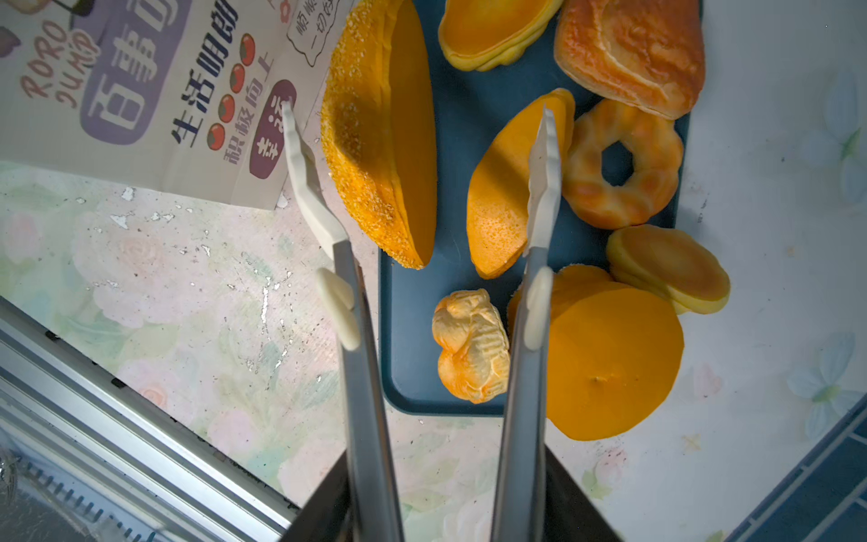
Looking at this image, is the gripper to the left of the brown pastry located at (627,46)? Yes
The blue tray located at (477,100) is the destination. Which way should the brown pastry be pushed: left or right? Left
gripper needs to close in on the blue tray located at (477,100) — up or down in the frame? Up
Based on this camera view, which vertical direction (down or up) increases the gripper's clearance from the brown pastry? Down
